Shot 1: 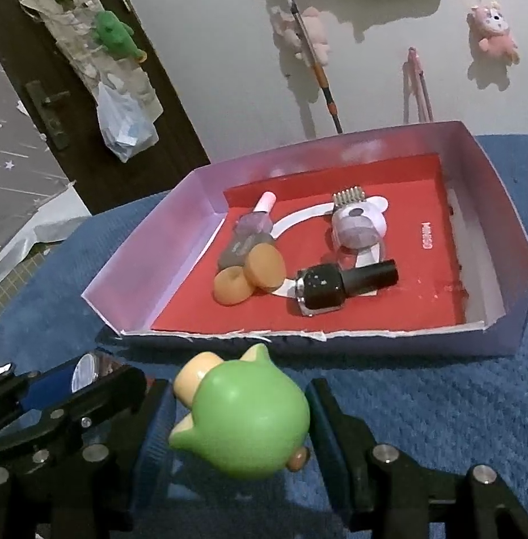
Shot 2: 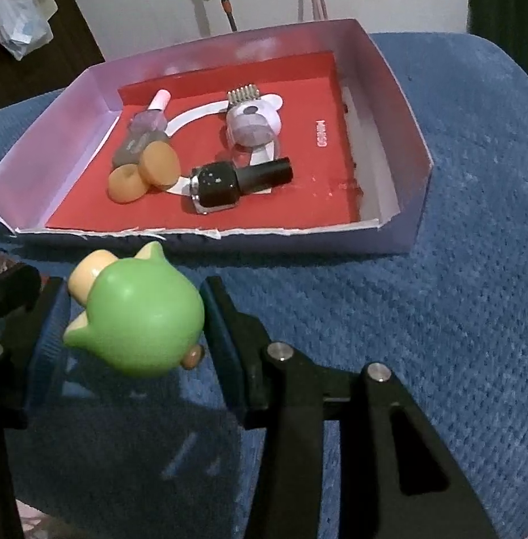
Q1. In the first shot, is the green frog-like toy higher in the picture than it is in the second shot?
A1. No

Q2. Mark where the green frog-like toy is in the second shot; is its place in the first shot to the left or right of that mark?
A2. Right

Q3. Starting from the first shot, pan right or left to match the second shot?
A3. Right

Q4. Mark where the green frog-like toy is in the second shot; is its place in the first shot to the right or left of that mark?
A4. Right

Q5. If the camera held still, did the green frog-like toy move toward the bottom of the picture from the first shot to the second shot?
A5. No

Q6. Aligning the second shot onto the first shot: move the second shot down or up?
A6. Down

